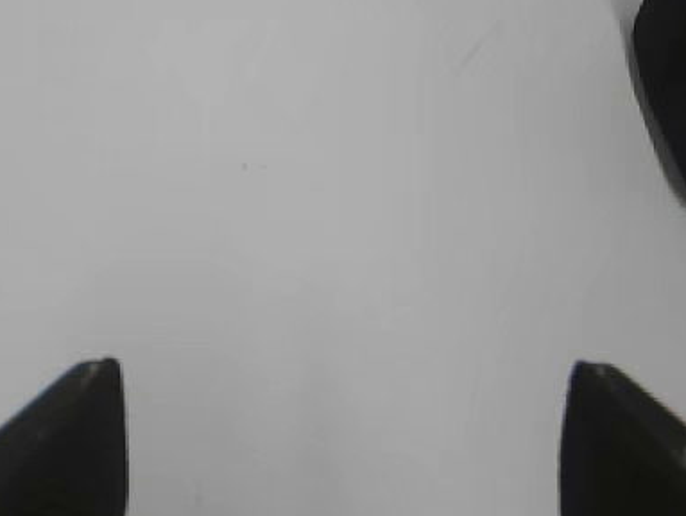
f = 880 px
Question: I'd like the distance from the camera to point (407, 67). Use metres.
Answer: In camera coordinates, point (407, 67) has a depth of 0.479 metres.

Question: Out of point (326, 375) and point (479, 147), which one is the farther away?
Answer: Out of point (326, 375) and point (479, 147), the one further from the camera is point (479, 147).

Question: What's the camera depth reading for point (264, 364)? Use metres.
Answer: The distance between the camera and point (264, 364) comes out to 0.357 metres.

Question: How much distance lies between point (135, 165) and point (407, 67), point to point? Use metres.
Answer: The distance of point (135, 165) from point (407, 67) is about 0.159 metres.

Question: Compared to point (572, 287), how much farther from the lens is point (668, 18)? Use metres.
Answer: Along the optical axis, point (668, 18) is offset behind point (572, 287) by 0.062 metres.

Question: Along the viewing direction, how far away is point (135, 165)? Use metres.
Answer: The range from the camera to point (135, 165) is 0.425 metres.

